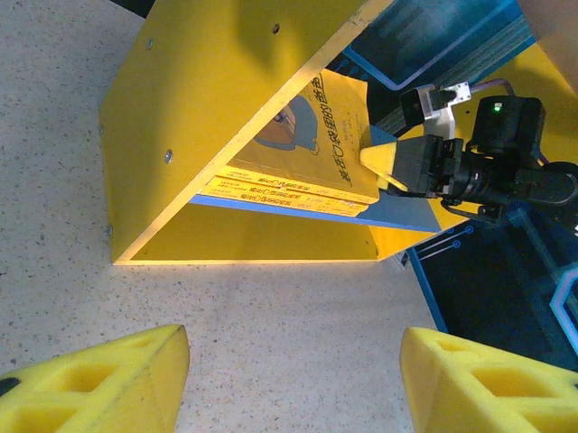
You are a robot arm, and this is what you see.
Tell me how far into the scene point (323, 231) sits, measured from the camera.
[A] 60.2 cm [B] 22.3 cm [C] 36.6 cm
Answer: [A] 60.2 cm
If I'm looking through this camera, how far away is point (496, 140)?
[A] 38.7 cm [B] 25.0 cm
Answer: [A] 38.7 cm
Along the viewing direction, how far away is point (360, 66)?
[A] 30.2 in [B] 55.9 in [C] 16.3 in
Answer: [A] 30.2 in
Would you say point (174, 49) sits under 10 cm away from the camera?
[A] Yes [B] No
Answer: [B] No
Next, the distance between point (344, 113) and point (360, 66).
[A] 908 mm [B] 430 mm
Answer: [B] 430 mm
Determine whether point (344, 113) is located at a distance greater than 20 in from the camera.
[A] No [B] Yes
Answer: [A] No
